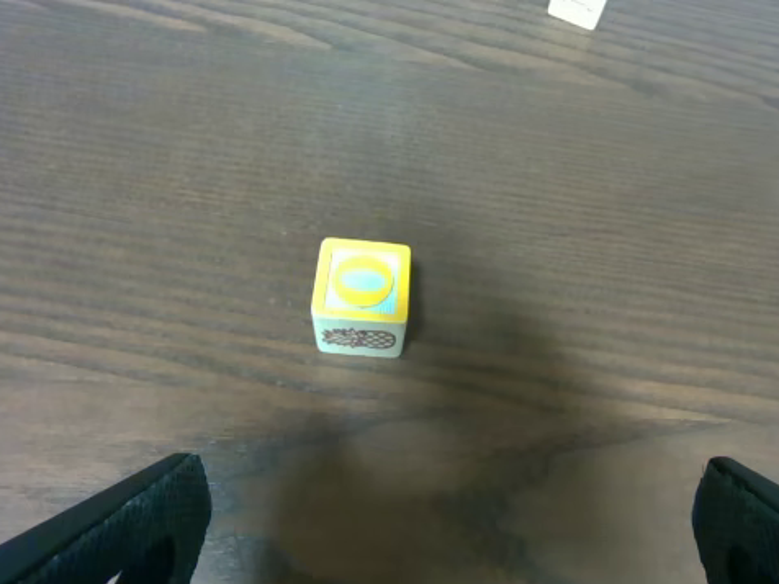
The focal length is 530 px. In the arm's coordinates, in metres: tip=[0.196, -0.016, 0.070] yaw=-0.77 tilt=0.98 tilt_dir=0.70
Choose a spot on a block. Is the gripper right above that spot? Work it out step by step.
Block: pixel (362, 288)
Spot straight below the gripper: (404, 531)
Error right in the image ~ -0.019 m
Error up in the image ~ 0.068 m
Image right, in the arm's axes = (cos(yaw), sin(yaw)) = (cos(-0.77), sin(-0.77)) = (0.718, -0.696)
Image up, in the arm's axes = (-sin(yaw), cos(yaw)) = (0.696, 0.718)
Move = error right * image right + error up * image up = -0.019 * (0.718, -0.696) + 0.068 * (0.696, 0.718) = (0.034, 0.062) m
New position = tip + move = (0.196, -0.016) + (0.034, 0.062) = (0.230, 0.046) m
Length of the move = sqrt(0.034**2 + 0.062**2) = 0.071 m
Lined up (within 0.02 m)? 0.071 >= 0.02, so no
